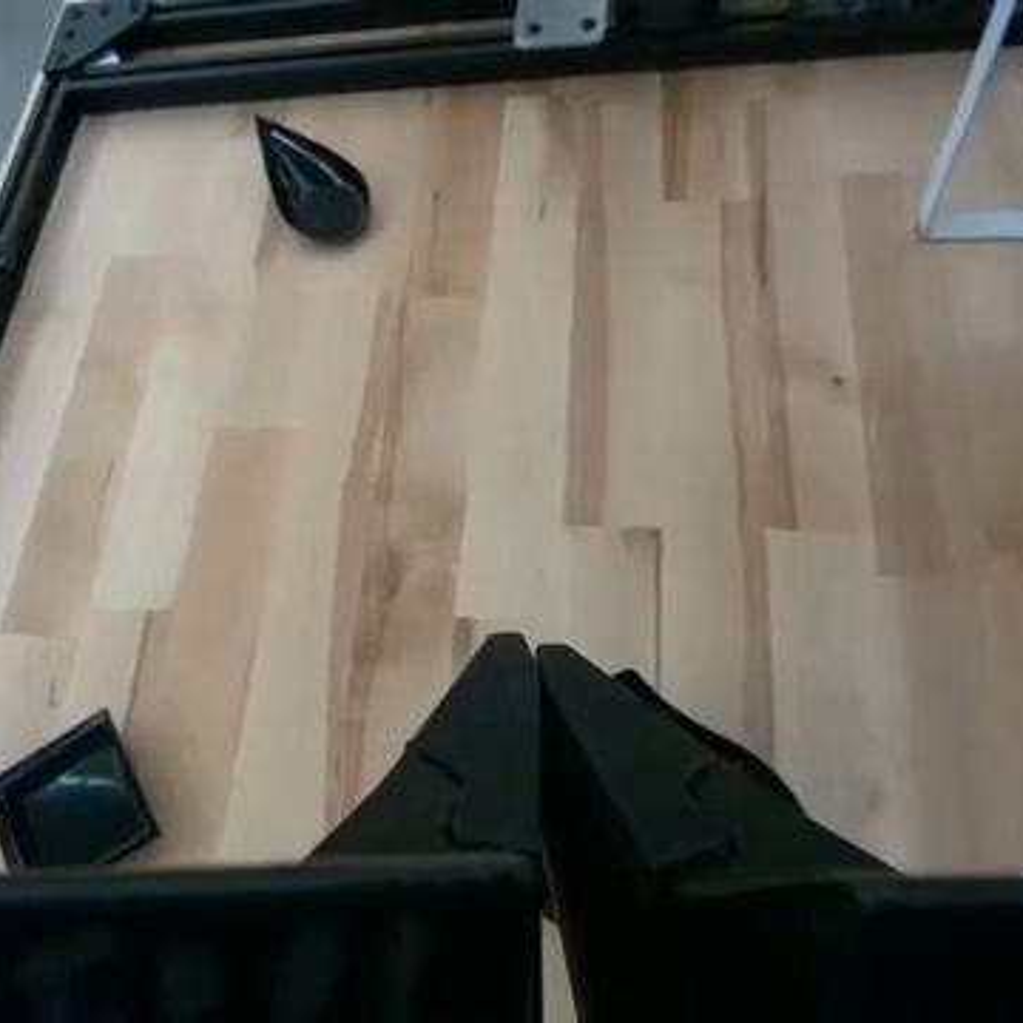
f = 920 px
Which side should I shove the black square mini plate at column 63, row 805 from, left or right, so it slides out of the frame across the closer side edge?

Right

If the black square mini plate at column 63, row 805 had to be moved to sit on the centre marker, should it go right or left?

Right

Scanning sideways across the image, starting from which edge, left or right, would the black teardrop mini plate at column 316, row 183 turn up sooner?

Left

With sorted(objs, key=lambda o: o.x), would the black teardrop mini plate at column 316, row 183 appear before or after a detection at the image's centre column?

Before

